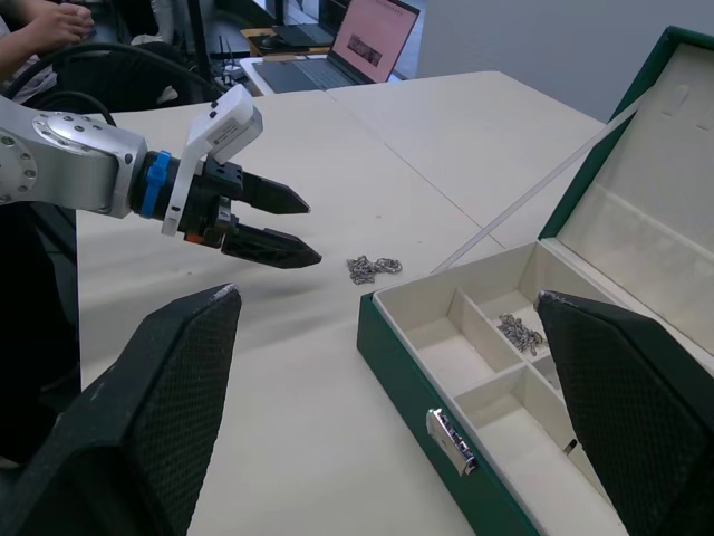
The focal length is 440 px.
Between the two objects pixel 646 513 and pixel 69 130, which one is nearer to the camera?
pixel 646 513

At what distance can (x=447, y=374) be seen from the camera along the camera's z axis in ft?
1.052

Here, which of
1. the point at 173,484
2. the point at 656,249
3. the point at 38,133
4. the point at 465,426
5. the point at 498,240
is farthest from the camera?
the point at 498,240

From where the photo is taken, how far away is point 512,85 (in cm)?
84.7

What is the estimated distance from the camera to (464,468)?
22.3cm

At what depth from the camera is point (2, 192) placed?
0.266m

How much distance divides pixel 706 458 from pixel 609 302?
284 millimetres

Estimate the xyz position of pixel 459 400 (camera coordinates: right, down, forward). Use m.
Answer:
(0.065, 0.085, 0.276)

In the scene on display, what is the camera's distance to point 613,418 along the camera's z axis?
7.6 centimetres

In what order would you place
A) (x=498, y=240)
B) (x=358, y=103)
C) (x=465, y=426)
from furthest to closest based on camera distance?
(x=358, y=103), (x=498, y=240), (x=465, y=426)

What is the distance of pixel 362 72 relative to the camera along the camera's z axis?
1.188 metres

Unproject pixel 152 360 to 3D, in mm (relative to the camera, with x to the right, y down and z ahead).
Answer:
(-30, 14, 64)

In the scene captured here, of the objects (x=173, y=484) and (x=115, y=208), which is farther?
(x=115, y=208)

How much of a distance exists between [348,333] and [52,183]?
22.8 centimetres

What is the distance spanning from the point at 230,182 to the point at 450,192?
29.5cm

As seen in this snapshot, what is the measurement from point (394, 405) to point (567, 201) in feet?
0.703

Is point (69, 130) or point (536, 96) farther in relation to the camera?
point (536, 96)

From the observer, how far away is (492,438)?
28.5cm

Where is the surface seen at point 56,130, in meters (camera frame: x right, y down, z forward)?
(-0.189, -0.086, 0.272)

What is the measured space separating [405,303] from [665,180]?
0.202 meters

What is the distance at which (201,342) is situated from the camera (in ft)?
0.249

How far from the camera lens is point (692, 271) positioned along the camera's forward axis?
0.944 feet

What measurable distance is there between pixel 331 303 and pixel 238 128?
0.161 m
